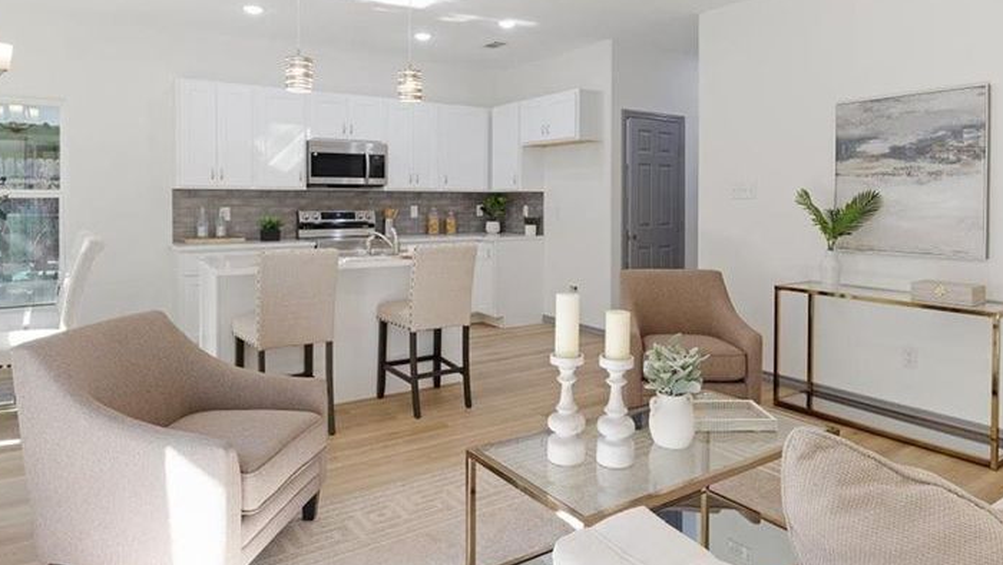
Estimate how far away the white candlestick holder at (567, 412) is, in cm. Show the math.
Opposite edges: (567, 357), (566, 467)
Actual size ~ 35.6 cm
Apparent size = sqrt((567 - 566)**2 + (467 - 357)**2) = 110 px
Focal length ~ 670 px
Distance from the camera = focal length * actual size / apparent size = 670 * 35.6 / 110 = 216.8 cm
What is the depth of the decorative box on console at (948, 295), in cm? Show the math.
Opposite edges: (910, 289), (986, 296)
Actual size ~ 39.8 cm
Apparent size = sqrt((986 - 910)**2 + (296 - 289)**2) = 76 px
Distance from the camera = focal length * actual size / apparent size = 670 * 39.8 / 76 = 350.9 cm
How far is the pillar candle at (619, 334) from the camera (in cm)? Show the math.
Opposite edges: (618, 309), (617, 360)
Actual size ~ 16.3 cm
Apparent size = sqrt((618 - 617)**2 + (360 - 309)**2) = 51 px
Distance from the camera = focal length * actual size / apparent size = 670 * 16.3 / 51 = 214.1 cm
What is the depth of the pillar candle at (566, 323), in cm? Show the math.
Opposite edges: (566, 290), (566, 358)
Actual size ~ 21.5 cm
Apparent size = 358 - 290 = 68 px
Distance from the camera = focal length * actual size / apparent size = 670 * 21.5 / 68 = 211.8 cm
